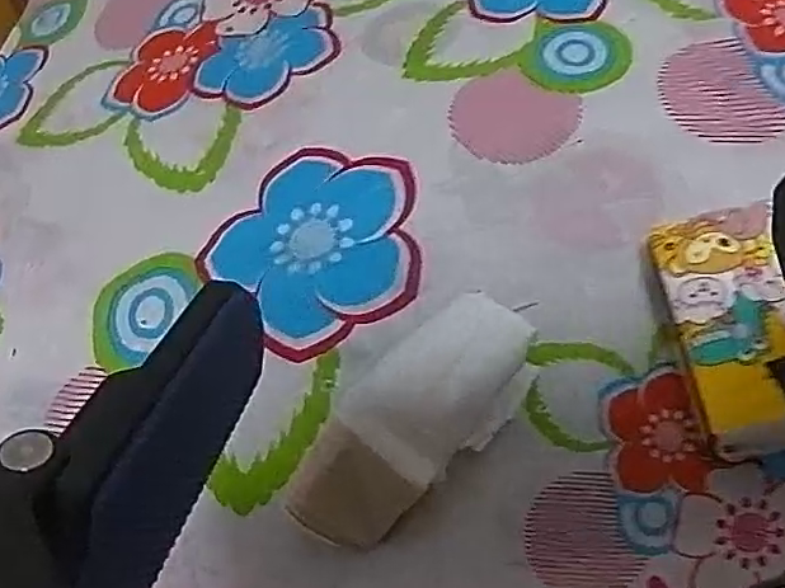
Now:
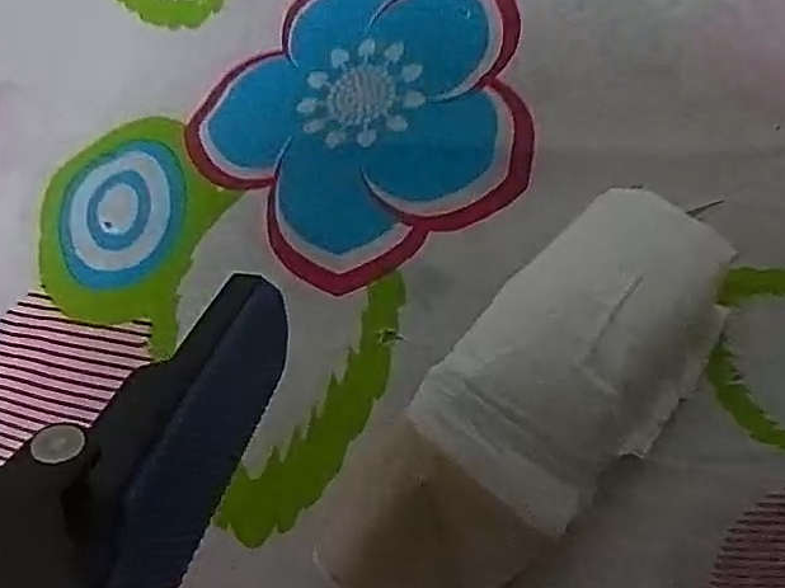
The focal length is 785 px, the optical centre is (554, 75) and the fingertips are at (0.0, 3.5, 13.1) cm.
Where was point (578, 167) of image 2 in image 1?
[449, 283]
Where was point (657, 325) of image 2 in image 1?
[484, 372]
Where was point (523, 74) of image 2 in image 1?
[417, 224]
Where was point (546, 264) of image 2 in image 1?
[418, 337]
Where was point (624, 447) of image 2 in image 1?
[465, 443]
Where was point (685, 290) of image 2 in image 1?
[502, 353]
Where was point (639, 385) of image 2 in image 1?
[476, 408]
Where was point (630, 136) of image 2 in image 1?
[483, 263]
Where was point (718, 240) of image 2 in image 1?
[525, 324]
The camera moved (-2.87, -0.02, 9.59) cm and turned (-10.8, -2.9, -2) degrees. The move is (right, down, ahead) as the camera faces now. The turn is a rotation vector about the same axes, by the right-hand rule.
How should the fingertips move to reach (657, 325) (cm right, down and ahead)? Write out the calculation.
Match in image 1: (484, 372)
Lens distortion: too large to triangulate
Depth by eye ≈ 12.4 cm
Right of the camera ≈ 1.7 cm
Down from the camera ≈ 4.1 cm
Offset = (right, down, depth) - fingertips = (1.7, 4.1, 12.4) - (0.0, 3.5, 13.1) = (1.7, 0.6, -0.7) cm
Between the fingers? yes
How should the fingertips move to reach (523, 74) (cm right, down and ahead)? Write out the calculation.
Match in image 1: (417, 224)
Lens distortion: too large to triangulate
Depth by eye ≈ 18.4 cm
Right of the camera = (x - centre x) × depth / focal length = (523 - 554) × 18.4 / 785 = -0.7 cm
Down from the camera = (y - centre y) × depth / focal length = (74 - 75) × 18.4 / 785 = 0.0 cm
Offset = (right, down, depth) - fingertips = (-0.7, 0.0, 18.4) - (0.0, 3.5, 13.1) = (-0.7, -3.5, 5.3) cm
Between the fingers? no
